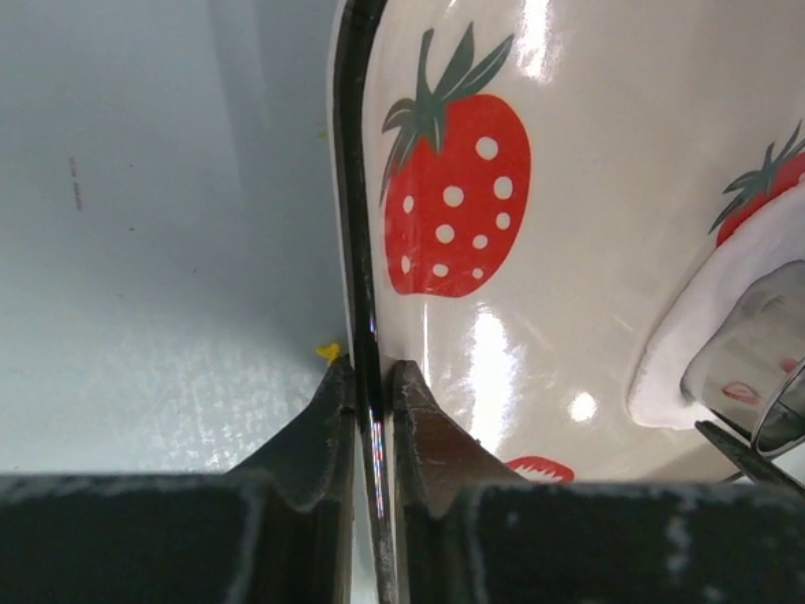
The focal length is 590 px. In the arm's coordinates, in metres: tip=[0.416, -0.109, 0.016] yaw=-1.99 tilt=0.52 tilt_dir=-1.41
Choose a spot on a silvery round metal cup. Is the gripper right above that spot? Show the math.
Silvery round metal cup: pixel (793, 352)
Spot straight below the gripper: (370, 363)
Error right in the image ≈ 0.137 m
Error up in the image ≈ -0.023 m
Image right, in the arm's axes = (cos(yaw), sin(yaw)) = (cos(-1.99), sin(-1.99)) = (-0.407, -0.913)
Image up, in the arm's axes = (-sin(yaw), cos(yaw)) = (0.913, -0.407)
Move = error right × image right + error up × image up = 0.137 × (-0.407, -0.913) + (-0.023) × (0.913, -0.407) = (-0.077, -0.116) m
Target = tip + move = (0.416, -0.109) + (-0.077, -0.116) = (0.339, -0.225) m
Distance to move = √((-0.077)² + (-0.116)²) = 0.139 m
Lined up (within 0.02 m)? 0.139 ≥ 0.02, so no
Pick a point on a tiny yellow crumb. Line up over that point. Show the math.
Tiny yellow crumb: pixel (330, 352)
Spot straight below the gripper: (370, 363)
Error right in the image ≈ -0.011 m
Error up in the image ≈ 0.007 m
Image right, in the arm's axes = (cos(yaw), sin(yaw)) = (cos(-1.99), sin(-1.99)) = (-0.407, -0.913)
Image up, in the arm's axes = (-sin(yaw), cos(yaw)) = (0.913, -0.407)
Move = error right × image right + error up × image up = -0.011 × (-0.407, -0.913) + 0.007 × (0.913, -0.407) = (0.011, 0.007) m
Target = tip + move = (0.416, -0.109) + (0.011, 0.007) = (0.427, -0.102) m
Distance to move = √(0.011² + 0.007²) = 0.013 m
Lined up already (within 0.02 m)? 0.013 < 0.02, so yes
